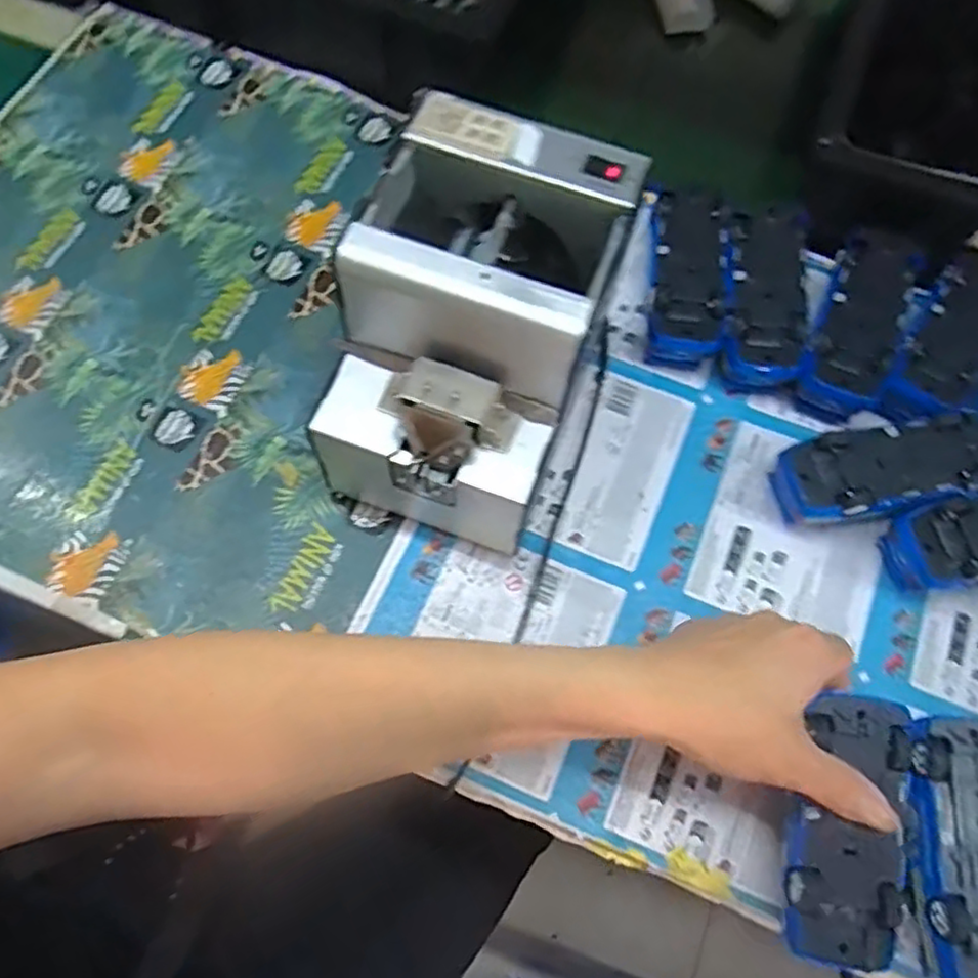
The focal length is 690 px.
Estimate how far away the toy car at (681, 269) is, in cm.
47.7
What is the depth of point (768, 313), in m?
0.448
